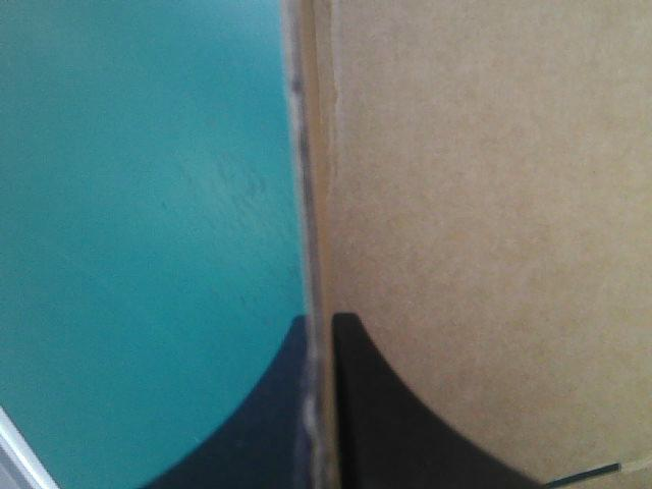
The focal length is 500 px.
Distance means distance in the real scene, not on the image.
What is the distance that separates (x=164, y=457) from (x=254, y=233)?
19.0cm

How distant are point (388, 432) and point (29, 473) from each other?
49.4 centimetres

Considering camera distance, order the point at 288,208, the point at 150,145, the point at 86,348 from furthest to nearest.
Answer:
the point at 86,348 > the point at 150,145 > the point at 288,208

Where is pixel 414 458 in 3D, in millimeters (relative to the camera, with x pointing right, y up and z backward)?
(11, -30, -63)

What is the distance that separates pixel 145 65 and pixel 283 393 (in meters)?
0.314

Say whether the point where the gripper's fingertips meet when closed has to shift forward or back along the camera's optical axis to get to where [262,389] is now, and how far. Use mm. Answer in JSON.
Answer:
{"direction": "back", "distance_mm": 36}

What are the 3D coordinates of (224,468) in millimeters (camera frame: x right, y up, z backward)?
(-12, -31, -62)

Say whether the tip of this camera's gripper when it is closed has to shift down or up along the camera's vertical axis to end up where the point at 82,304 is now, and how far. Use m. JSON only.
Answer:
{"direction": "down", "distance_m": 0.035}

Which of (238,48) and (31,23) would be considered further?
(31,23)

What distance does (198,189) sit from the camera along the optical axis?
33.6 centimetres

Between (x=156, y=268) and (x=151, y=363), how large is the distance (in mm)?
72

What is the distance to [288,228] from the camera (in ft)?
1.009

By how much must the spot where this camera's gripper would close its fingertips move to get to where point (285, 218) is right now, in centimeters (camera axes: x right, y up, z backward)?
(-2.4, 3.2, -18.8)

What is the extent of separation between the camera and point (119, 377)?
38.9cm

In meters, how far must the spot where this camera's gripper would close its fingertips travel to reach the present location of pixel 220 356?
0.241

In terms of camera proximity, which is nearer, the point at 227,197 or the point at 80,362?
the point at 227,197

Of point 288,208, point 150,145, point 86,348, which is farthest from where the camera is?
point 86,348

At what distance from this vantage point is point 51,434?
17.17 inches

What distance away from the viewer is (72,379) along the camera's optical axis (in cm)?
41.7

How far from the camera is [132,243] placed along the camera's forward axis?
0.368 meters

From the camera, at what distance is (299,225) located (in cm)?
30.5

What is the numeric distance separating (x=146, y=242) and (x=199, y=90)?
0.382 ft

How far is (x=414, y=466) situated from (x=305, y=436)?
16mm

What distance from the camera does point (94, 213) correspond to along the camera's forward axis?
0.383 m

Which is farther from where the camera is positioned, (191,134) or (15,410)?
(15,410)

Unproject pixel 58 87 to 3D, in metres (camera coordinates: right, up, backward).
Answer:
(-0.198, 0.100, -0.383)

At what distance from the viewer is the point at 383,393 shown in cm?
8.2
